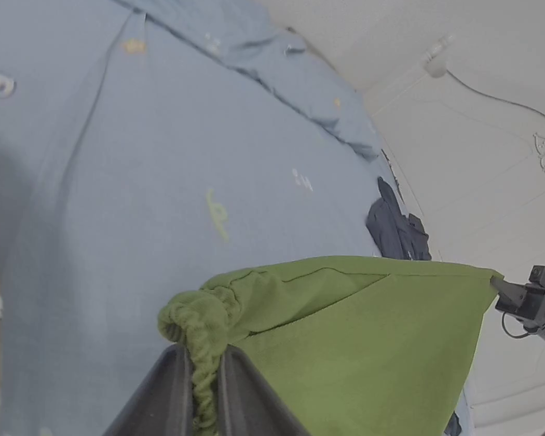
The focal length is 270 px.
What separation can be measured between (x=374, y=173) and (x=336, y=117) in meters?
0.271

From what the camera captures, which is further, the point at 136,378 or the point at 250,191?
the point at 250,191

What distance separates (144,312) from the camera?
15.4cm

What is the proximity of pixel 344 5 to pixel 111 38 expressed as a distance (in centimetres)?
157.2

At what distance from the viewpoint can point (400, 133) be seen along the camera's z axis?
1.133m

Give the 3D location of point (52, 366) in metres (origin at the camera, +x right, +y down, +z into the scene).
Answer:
(-0.108, 0.081, 0.098)

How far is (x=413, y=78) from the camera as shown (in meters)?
1.119

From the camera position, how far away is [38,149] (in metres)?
0.136

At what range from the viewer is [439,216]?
3.125 ft

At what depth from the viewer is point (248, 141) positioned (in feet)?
1.155

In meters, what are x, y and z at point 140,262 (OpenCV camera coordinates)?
(-0.088, 0.032, 0.166)

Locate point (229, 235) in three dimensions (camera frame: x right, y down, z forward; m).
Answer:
(-0.039, 0.016, 0.246)

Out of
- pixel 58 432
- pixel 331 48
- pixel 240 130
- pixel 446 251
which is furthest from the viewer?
pixel 331 48

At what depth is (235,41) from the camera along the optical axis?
1.412ft

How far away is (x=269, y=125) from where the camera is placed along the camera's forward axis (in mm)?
428

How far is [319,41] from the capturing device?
146.6 centimetres

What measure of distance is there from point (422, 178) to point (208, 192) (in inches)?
40.45

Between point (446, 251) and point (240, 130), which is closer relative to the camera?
point (240, 130)

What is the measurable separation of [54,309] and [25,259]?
3.3 centimetres

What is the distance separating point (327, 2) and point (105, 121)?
1608mm

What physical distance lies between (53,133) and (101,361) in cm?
16.3

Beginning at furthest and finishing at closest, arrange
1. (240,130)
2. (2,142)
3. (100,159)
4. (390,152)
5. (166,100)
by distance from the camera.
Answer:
(390,152) > (240,130) > (166,100) > (100,159) > (2,142)

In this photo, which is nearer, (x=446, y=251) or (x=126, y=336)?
(x=126, y=336)
